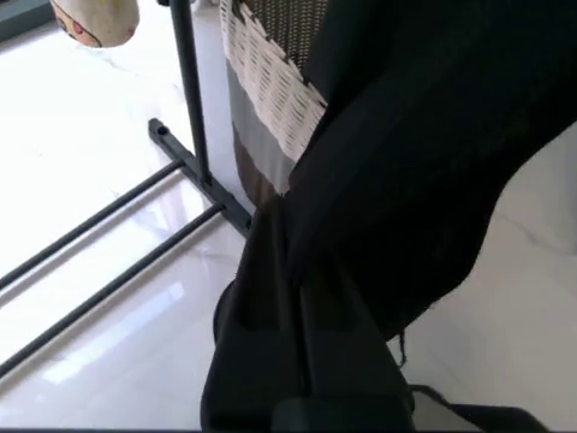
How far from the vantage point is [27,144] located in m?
0.724

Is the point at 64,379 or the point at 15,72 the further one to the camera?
the point at 15,72

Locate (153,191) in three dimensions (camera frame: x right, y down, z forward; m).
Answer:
(-0.256, -0.047, 0.728)

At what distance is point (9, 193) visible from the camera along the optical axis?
2.209ft

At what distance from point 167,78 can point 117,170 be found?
249 millimetres

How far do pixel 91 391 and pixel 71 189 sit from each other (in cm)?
35.9

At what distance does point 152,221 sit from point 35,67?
46.9 centimetres

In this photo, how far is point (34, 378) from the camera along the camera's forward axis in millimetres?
550

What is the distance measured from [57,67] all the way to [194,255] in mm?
543

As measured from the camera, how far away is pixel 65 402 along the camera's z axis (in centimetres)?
54.1

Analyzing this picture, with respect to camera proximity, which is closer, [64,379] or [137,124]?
[64,379]

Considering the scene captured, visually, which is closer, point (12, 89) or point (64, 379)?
point (64, 379)

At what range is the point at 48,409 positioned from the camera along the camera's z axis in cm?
53.1

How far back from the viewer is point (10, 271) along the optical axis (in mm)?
614

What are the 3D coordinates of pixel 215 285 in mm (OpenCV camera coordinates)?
(-125, 118, 670)

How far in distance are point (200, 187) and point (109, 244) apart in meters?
0.195

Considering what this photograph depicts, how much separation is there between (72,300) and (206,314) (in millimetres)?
223

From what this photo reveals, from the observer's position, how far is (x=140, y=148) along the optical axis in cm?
75.5

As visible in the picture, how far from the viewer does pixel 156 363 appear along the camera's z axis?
59.3 centimetres

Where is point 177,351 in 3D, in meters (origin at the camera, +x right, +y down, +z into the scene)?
(-0.175, 0.213, 0.608)

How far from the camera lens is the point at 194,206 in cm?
72.5
